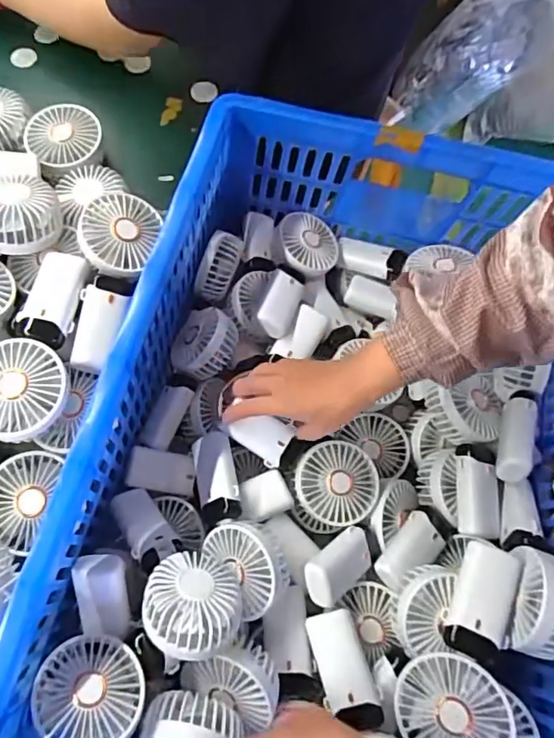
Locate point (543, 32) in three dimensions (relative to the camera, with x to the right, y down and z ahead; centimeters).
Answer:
(61.8, -80.9, 132.5)

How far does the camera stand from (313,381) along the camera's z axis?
20.04 inches

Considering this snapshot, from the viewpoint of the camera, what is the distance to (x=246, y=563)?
0.496 meters

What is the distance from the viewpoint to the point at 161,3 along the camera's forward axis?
1.709 ft

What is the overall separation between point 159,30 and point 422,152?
0.323 m

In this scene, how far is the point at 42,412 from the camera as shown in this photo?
0.404m

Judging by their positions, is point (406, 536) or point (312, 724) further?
point (406, 536)

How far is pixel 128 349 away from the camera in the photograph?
0.448 meters

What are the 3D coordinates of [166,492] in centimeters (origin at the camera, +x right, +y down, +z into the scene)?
(-12.8, 13.8, 56.3)

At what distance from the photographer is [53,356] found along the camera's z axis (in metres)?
0.420

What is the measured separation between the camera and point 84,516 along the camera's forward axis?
43.5 cm

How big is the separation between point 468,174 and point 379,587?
0.442 metres

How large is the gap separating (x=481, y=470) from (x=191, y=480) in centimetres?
30.8

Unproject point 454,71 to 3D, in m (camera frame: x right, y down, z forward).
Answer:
(0.429, -0.752, 1.357)

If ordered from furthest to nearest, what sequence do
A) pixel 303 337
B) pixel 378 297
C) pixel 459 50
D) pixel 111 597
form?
pixel 459 50 > pixel 378 297 > pixel 303 337 > pixel 111 597

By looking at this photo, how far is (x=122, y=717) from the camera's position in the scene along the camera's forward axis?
0.397 m

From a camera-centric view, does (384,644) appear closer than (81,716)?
No

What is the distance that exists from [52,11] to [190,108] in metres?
0.197

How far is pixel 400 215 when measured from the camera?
2.145ft

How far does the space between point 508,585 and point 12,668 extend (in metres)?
0.418

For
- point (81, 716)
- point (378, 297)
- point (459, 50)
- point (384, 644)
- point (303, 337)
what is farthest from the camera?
point (459, 50)

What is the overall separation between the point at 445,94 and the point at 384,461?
116.0cm

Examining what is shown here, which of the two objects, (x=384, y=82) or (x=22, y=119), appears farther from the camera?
(x=384, y=82)
